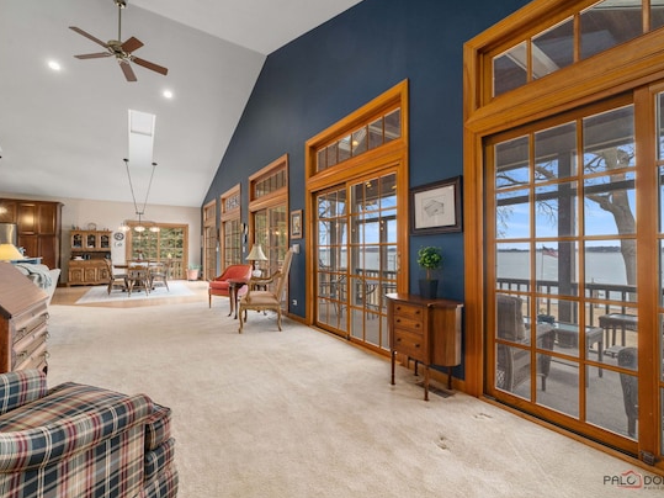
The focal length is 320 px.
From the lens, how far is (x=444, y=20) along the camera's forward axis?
273cm

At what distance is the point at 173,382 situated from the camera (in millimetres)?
2639

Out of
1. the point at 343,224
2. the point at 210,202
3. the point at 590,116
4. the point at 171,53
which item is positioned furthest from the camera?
the point at 210,202

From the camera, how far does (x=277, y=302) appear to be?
445cm

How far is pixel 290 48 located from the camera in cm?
528

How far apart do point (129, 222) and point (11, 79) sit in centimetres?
533

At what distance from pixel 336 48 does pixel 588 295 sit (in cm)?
396

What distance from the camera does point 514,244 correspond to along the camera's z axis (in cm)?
232

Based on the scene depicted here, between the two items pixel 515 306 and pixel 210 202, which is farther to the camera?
pixel 210 202

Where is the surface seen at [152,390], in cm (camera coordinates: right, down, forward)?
(-144, 113, 249)

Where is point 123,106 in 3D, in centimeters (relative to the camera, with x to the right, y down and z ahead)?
(-446, -304, 673)

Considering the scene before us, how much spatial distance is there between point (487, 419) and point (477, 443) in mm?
322

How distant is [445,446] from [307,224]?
3.44 meters

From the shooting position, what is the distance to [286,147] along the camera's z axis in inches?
212

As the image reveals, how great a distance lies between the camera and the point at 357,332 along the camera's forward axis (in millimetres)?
3846

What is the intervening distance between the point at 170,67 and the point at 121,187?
571 cm

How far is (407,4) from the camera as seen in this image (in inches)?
122

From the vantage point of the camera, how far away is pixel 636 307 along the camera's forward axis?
1746 millimetres

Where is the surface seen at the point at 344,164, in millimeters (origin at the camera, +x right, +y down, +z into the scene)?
(151, -1051, 3959)

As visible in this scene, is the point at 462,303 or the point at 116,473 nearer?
the point at 116,473

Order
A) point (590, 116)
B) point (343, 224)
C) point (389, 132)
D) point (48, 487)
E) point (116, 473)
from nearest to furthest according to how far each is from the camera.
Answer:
point (48, 487), point (116, 473), point (590, 116), point (389, 132), point (343, 224)

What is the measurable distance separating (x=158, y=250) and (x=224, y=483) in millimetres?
11806

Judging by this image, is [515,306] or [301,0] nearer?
[515,306]
